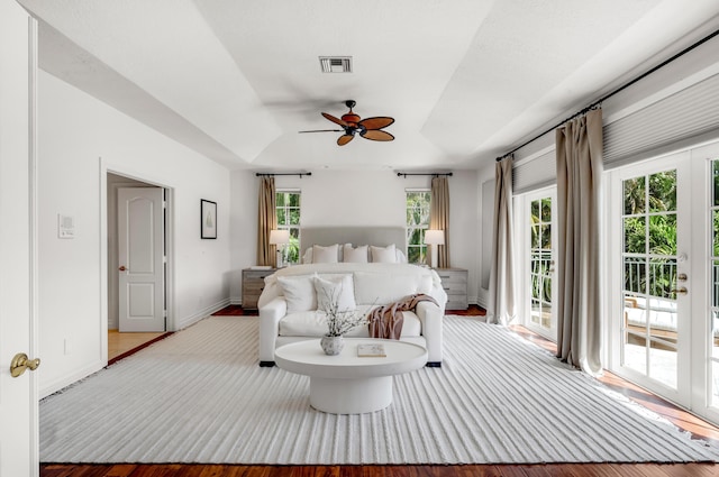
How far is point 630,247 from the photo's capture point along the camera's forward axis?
3410 mm

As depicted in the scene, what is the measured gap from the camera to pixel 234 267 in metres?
7.40

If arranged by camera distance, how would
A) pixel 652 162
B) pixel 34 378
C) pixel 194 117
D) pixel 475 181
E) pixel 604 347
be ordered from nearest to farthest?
pixel 34 378 → pixel 652 162 → pixel 604 347 → pixel 194 117 → pixel 475 181

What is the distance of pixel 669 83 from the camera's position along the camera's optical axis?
9.16 ft

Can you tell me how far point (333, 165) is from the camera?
7039mm

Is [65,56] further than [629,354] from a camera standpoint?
No

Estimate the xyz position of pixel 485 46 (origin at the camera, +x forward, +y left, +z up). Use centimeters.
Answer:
(322, -102, 154)

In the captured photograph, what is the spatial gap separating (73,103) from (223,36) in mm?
1412

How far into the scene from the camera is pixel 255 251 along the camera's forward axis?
291 inches

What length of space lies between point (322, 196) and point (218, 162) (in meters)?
1.89

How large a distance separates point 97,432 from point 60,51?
2.52 metres

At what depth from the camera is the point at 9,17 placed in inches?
43.8

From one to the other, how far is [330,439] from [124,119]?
365 centimetres

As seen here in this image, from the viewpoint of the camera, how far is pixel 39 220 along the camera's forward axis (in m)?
3.00

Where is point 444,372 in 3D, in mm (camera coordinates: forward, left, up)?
(3590, -760, -1197)

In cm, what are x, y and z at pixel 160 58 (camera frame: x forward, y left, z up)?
(320, 159, 143)

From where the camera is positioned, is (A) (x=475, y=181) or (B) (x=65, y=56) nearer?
(B) (x=65, y=56)

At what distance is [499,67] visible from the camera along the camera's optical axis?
11.3 feet

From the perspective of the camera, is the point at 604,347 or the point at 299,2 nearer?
the point at 299,2

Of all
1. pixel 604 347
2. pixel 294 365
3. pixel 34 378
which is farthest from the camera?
pixel 604 347

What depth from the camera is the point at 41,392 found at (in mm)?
2990

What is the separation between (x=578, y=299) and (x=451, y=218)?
3.84 m

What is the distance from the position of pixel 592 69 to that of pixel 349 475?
3.27m
